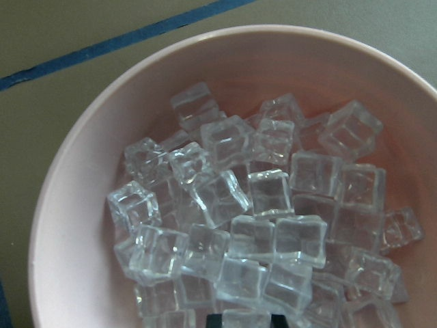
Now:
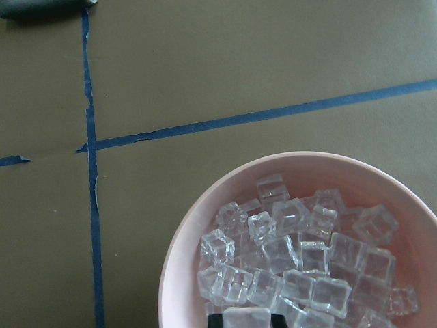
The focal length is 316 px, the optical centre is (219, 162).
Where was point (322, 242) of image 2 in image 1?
[279, 170]
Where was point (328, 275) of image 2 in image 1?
[292, 213]
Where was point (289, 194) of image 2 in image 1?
[225, 112]
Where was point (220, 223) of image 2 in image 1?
[133, 171]
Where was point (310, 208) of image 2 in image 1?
[255, 125]
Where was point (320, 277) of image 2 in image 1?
[281, 218]
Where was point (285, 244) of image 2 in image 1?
[225, 182]
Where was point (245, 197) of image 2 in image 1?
[163, 128]
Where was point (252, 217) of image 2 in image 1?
[174, 153]
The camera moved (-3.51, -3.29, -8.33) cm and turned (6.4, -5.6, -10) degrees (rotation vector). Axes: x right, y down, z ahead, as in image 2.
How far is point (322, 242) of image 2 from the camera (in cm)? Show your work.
Same point in image 1: (279, 170)
Lens distortion: small
Corrected for the turn = (279, 170) rotated by (-6.4, 5.6, 10) degrees = (307, 219)
Shift in y = 219 - 242 = -23 px
Pixels from centre = 219 - 162 = 57 px
Depth = (focal length * move down - pixels from centre * move ahead) / shift = (316 * (-3.29) - 57 * (-8.33)) / (-23) = (-1039.64 - (-474.81)) / (-23) = -564.83 / (-23) = 24.6 cm
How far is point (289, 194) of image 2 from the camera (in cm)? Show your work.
Same point in image 1: (225, 112)
Lens distortion: small
Corrected for the turn = (225, 112) rotated by (-6.4, 5.6, 10) degrees = (261, 152)
Shift in y = 152 - 194 = -42 px
Pixels from centre = 152 - 162 = -10 px
Depth = (focal length * move down - pixels from centre * move ahead) / shift = (316 * (-3.29) - (-10) * (-8.33)) / (-42) = (-1039.64 - 83.3) / (-42) = -1122.94 / (-42) = 26.7 cm
